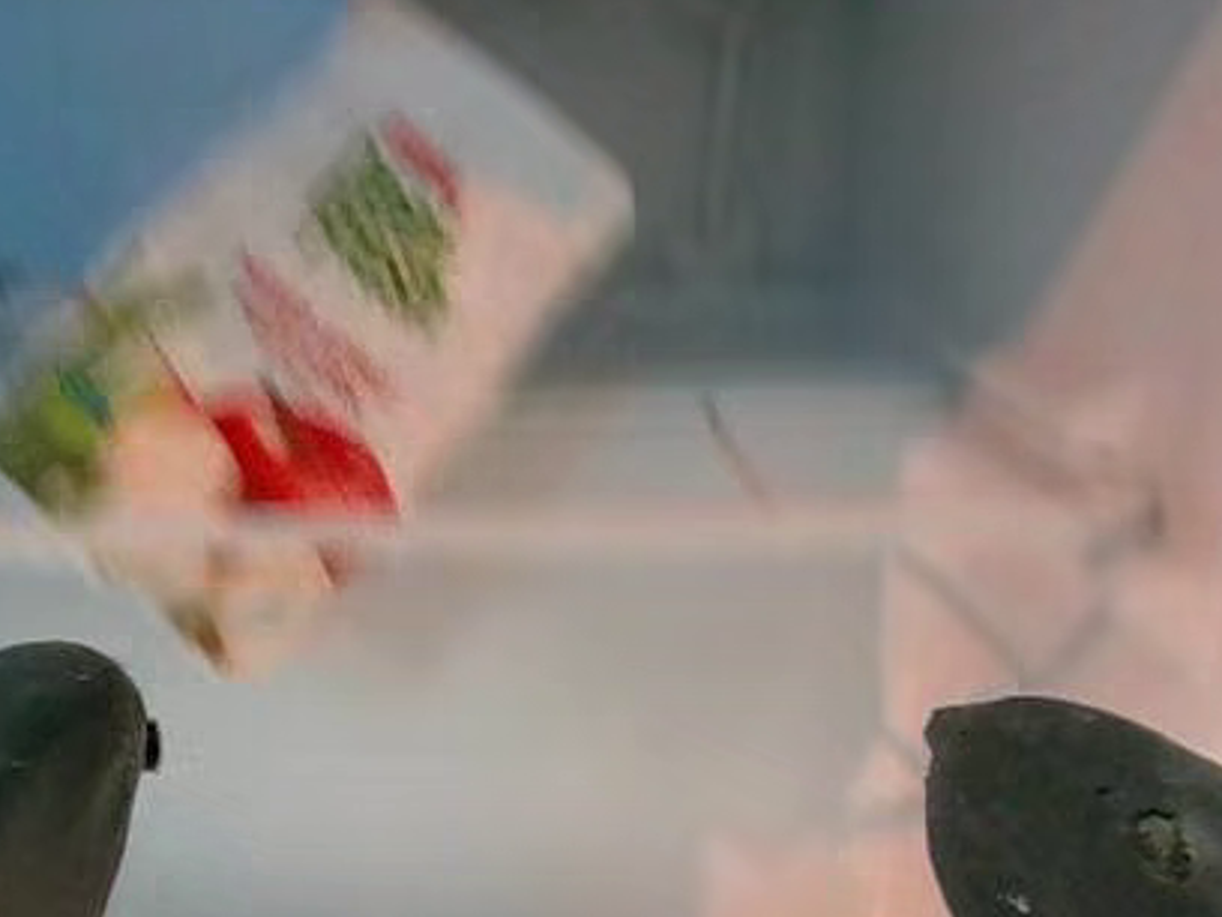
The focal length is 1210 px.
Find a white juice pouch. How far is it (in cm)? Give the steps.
Location: (286, 349)
Endpoints: (100, 571), (507, 79)
Size in pixels = sqrt((507 - 100)**2 + (571 - 79)**2) = 639 px
Real size ~ 11.8 cm
Depth = focal length * real size / size in pixels = 1210 * 11.8 / 639 = 22.3 cm
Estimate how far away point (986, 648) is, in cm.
24.6
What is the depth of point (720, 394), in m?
0.289
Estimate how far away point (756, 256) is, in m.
0.401
